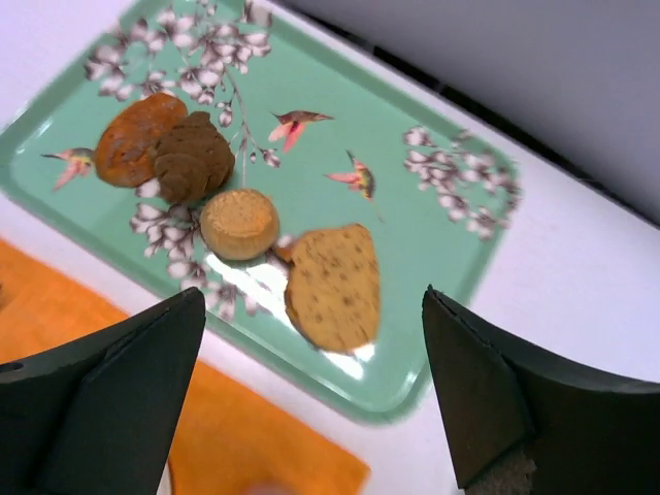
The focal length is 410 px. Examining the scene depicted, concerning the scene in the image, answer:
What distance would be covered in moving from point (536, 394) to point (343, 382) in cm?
30.0

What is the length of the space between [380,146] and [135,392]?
1.209 feet

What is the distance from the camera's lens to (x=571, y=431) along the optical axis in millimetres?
59

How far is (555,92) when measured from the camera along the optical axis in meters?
0.40

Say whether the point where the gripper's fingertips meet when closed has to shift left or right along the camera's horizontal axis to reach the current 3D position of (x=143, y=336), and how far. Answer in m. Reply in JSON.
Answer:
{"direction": "left", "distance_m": 0.040}

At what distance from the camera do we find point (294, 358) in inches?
13.96

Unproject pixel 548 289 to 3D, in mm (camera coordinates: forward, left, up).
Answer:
(408, -222, -36)

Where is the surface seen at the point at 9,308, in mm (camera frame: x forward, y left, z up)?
(333, 267, -46)

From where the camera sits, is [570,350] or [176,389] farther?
[570,350]

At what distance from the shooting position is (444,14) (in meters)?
0.39

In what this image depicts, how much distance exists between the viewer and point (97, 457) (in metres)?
0.08

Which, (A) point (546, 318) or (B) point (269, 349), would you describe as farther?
(A) point (546, 318)

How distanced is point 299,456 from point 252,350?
96 millimetres

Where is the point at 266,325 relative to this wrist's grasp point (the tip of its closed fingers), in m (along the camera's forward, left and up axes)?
(0.210, 0.050, -0.047)

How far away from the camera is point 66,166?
373mm

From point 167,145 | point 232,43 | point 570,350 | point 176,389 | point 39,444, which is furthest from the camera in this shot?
point 232,43

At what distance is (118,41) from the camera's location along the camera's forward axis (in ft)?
1.37

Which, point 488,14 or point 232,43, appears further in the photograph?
point 232,43

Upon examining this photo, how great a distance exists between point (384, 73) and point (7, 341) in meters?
0.43

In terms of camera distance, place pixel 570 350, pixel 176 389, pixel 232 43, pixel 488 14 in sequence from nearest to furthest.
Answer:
pixel 176 389
pixel 488 14
pixel 570 350
pixel 232 43

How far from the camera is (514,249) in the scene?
1.360 ft

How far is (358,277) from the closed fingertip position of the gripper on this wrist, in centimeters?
20.8

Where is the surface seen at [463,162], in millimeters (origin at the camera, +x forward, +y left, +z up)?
(429, -142, 97)

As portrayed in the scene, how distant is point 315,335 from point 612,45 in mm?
345

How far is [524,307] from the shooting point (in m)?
0.40

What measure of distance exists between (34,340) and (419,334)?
329mm

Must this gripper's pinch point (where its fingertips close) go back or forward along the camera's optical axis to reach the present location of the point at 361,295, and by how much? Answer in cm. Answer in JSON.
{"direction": "forward", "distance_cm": 20.2}
